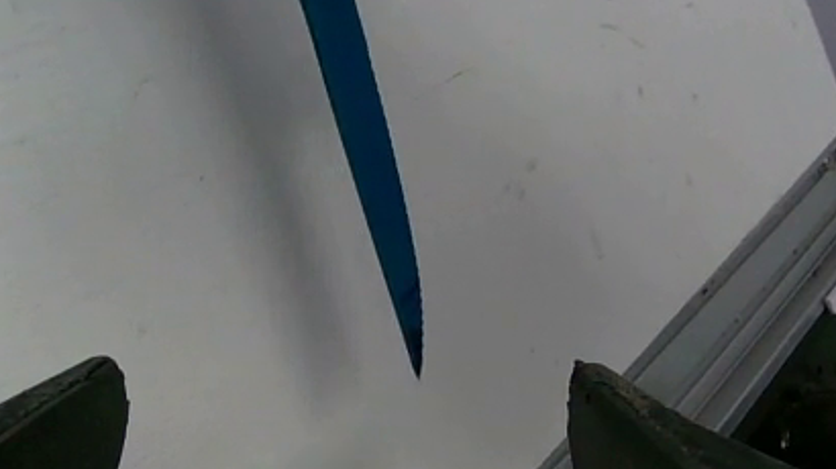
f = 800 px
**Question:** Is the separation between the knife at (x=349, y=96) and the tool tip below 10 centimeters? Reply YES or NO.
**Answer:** YES

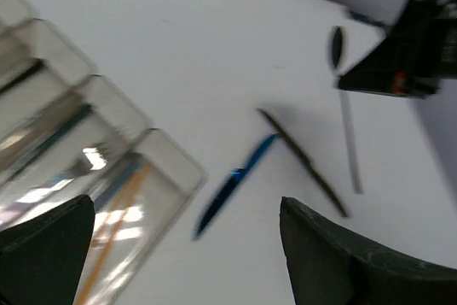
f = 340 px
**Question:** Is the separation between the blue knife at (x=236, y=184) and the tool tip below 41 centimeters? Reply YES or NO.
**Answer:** YES

